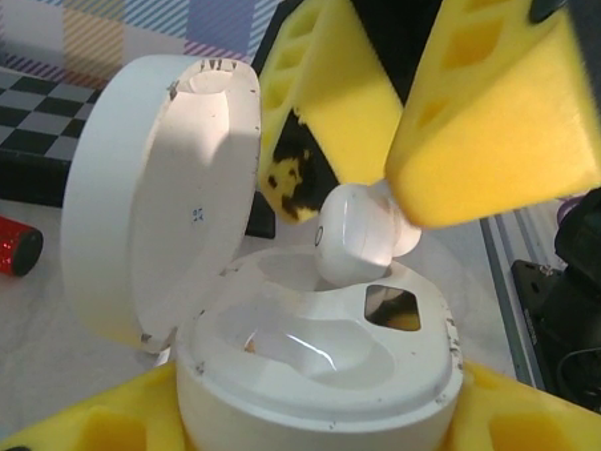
i need the depth for the white charging case at <325, 386>
Measure in inches. about 2.8 inches
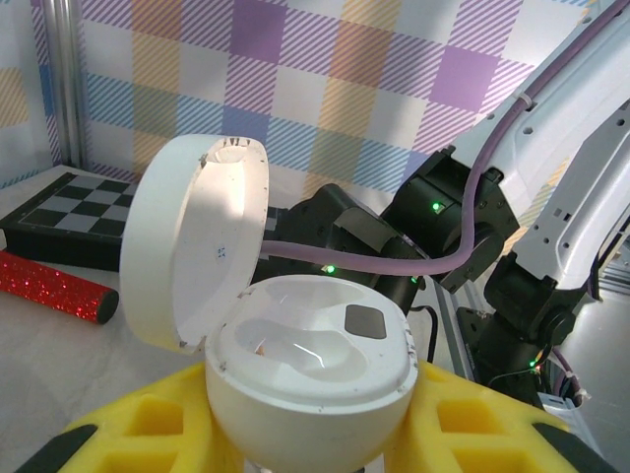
i need the depth for the white rounded plastic charging case at <311, 370>
Measure in inches. about 2.8 inches
